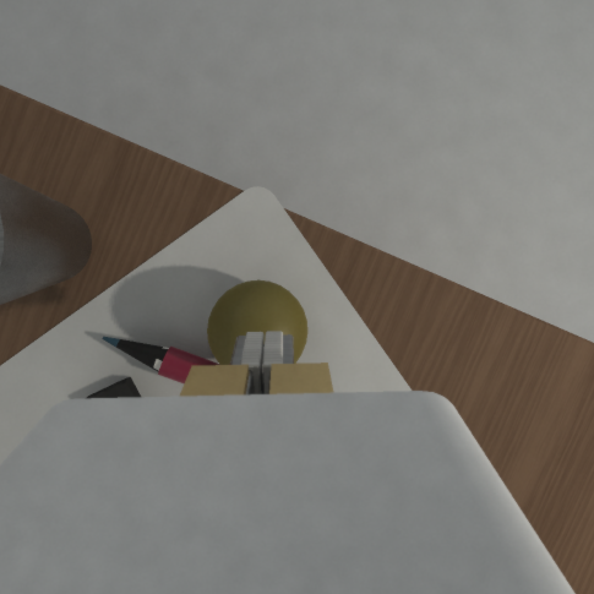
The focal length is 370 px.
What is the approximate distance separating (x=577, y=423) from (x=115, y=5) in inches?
41.28

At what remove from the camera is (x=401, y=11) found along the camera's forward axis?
82.9 centimetres

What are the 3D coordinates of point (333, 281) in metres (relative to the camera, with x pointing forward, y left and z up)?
(0.243, -0.024, 0.011)

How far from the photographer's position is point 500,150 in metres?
0.892

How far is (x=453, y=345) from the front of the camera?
25.8 centimetres

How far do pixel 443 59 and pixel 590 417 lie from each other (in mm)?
872

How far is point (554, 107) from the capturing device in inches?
35.21

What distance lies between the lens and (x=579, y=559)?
11.37 inches

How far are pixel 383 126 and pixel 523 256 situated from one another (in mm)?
471

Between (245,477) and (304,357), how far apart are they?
0.181 metres

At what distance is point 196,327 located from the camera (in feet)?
0.777

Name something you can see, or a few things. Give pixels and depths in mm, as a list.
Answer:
- cup (22, 239): 143 mm
- ball (255, 315): 186 mm

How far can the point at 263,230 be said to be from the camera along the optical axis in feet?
0.769

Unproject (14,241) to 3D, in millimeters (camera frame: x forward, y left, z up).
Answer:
(137, 107, 21)

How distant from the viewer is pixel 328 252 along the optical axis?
24.1 cm
